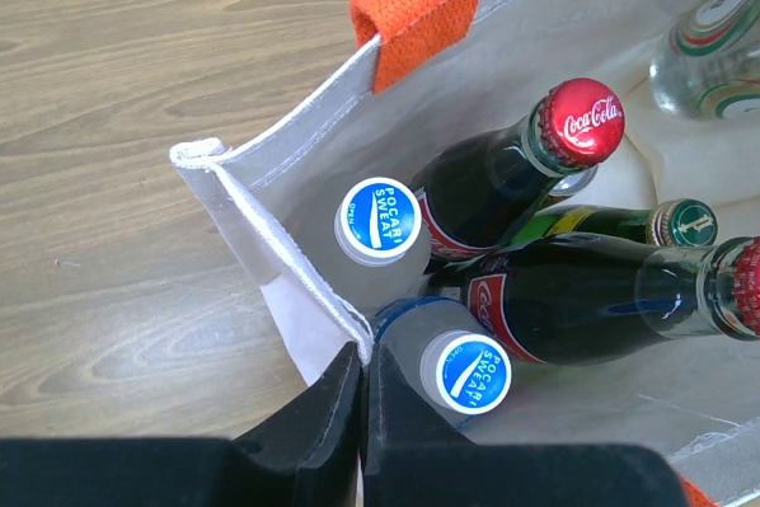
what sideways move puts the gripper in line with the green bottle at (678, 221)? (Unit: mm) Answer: Roughly 138 mm to the right.
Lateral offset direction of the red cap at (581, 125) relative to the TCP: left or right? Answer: The red cap at (581, 125)? right.
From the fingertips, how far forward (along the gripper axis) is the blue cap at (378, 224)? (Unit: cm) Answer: About 5.0 cm, forward only.
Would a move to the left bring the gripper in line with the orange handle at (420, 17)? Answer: No.
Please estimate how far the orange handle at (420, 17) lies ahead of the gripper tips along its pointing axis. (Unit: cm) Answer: Around 6.2 cm to go.
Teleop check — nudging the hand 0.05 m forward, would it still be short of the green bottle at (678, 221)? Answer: Yes.
